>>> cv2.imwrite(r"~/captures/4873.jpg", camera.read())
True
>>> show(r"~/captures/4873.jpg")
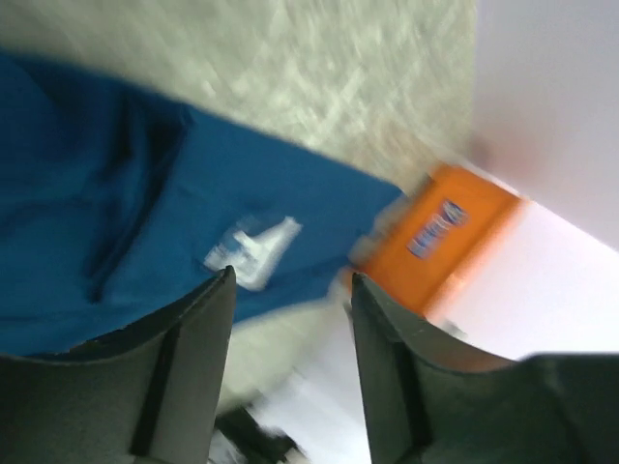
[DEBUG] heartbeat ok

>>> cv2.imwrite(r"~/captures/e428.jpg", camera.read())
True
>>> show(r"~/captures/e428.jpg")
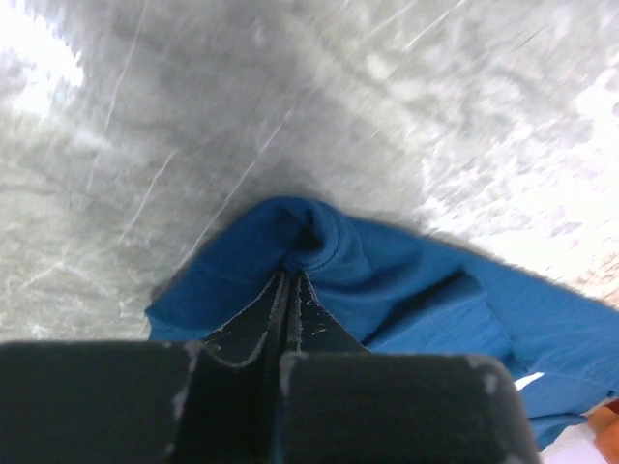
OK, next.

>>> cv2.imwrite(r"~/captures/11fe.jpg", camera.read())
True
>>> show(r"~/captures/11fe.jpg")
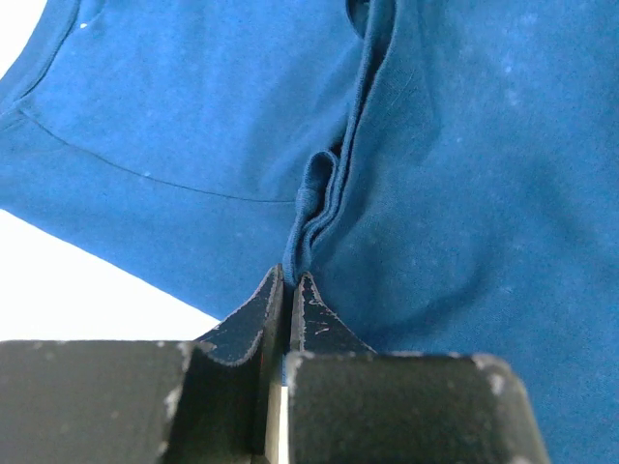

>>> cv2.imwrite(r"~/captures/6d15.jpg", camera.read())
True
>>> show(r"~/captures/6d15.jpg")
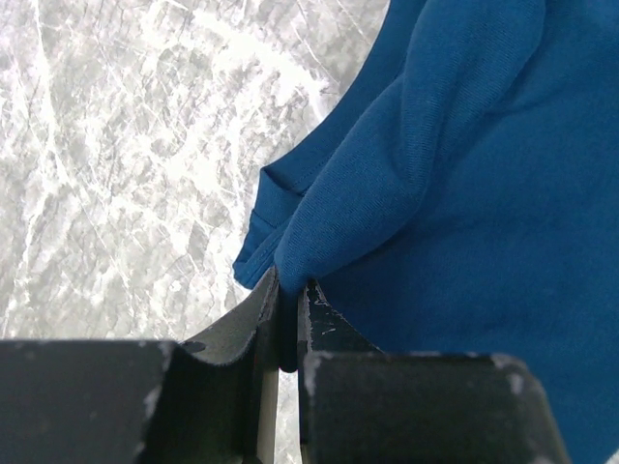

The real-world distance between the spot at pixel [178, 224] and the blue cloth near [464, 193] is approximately 164 millimetres.
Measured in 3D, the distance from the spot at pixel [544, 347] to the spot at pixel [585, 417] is 31 millimetres.
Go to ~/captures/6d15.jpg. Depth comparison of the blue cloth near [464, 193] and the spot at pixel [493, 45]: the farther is the blue cloth near [464, 193].
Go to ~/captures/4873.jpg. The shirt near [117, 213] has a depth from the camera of 232 millimetres.
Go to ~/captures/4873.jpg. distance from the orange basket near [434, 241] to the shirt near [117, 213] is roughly 584 millimetres
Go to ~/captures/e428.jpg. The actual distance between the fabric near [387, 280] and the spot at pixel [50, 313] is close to 132 millimetres.
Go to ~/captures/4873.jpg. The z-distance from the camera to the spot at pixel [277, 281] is 511 millimetres.
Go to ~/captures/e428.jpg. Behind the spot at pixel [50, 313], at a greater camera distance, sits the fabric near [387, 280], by 33 millimetres.
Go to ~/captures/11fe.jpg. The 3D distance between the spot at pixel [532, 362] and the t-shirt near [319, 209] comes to 114 millimetres.
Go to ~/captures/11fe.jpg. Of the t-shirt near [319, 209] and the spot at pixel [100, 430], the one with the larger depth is the t-shirt near [319, 209].
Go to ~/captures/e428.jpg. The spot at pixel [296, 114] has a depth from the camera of 113 millimetres.
